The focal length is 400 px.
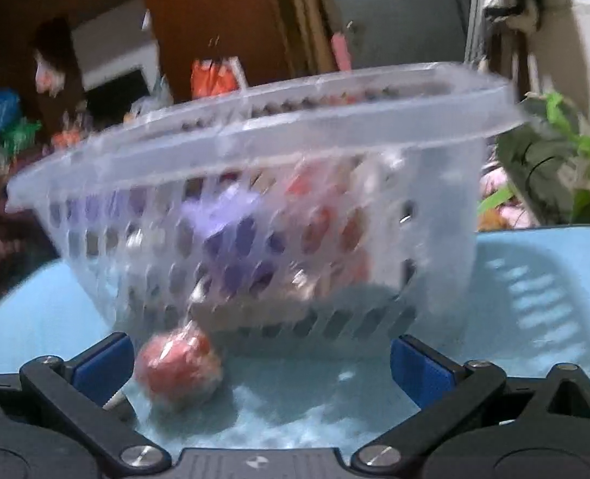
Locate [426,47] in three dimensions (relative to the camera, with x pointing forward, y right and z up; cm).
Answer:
(224.7, 84.4, 119.6)

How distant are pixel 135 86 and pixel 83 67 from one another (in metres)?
0.771

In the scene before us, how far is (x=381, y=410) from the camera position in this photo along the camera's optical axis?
174 mm

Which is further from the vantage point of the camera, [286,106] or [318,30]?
[318,30]

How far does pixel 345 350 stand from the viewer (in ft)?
0.679

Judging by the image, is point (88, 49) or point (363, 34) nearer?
point (363, 34)

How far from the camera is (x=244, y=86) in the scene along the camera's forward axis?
222.5cm

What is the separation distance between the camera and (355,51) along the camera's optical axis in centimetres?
234.6

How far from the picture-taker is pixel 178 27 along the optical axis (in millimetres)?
2163

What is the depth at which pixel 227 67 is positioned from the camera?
7.150 ft

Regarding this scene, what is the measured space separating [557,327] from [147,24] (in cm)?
278.5

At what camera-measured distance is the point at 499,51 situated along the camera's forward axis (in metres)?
1.344

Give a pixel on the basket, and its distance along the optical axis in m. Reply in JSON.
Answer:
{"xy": [269, 123], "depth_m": 0.138}

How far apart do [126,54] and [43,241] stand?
2.511 meters

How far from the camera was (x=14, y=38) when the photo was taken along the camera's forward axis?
2358mm

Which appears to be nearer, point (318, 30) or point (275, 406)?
point (275, 406)

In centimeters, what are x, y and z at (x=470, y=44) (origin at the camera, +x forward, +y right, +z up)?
(156.5, 81.3, 87.6)

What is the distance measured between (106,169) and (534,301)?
241 mm
